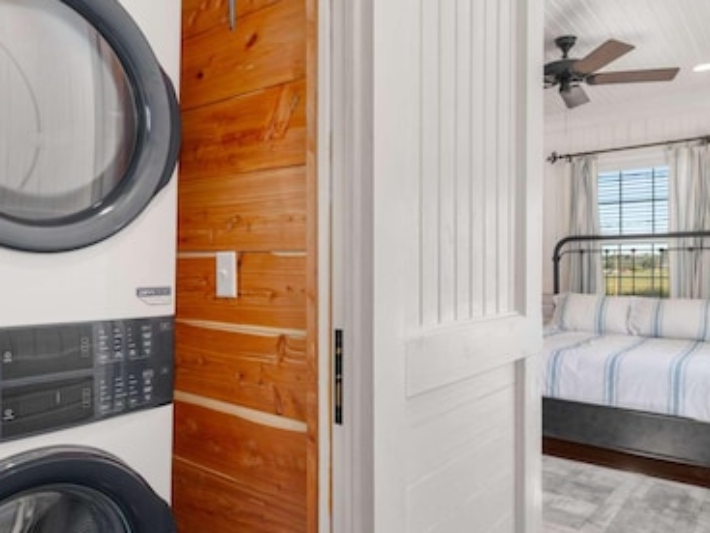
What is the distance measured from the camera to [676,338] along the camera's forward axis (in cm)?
430

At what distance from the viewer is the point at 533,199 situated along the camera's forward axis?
1.86m

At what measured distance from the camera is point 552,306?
555 centimetres

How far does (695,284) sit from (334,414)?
4.75 meters

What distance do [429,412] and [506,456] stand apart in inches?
20.8

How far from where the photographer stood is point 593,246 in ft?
18.2

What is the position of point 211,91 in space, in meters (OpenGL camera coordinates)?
(-0.37, 0.45, -1.48)

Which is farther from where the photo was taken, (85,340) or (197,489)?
(197,489)

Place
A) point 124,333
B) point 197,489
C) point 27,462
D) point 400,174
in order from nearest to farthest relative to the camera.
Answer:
1. point 27,462
2. point 124,333
3. point 400,174
4. point 197,489

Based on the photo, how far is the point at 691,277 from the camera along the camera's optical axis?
198 inches

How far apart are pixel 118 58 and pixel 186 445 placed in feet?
3.20

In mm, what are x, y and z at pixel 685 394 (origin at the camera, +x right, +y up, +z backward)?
(1747, -686, -3180)

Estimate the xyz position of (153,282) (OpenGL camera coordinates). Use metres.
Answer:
(-0.40, -0.03, -1.12)

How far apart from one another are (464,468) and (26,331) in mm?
1115

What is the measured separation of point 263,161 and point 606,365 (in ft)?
9.24

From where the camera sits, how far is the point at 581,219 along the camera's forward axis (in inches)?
220

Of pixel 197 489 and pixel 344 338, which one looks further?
pixel 197 489

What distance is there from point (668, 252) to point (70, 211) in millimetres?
5289

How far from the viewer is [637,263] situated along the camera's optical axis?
5.37 m

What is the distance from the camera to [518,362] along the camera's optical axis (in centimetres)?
184

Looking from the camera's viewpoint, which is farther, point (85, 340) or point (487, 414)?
point (487, 414)

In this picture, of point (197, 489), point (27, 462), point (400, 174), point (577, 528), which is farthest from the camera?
point (577, 528)

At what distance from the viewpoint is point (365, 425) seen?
46.0 inches
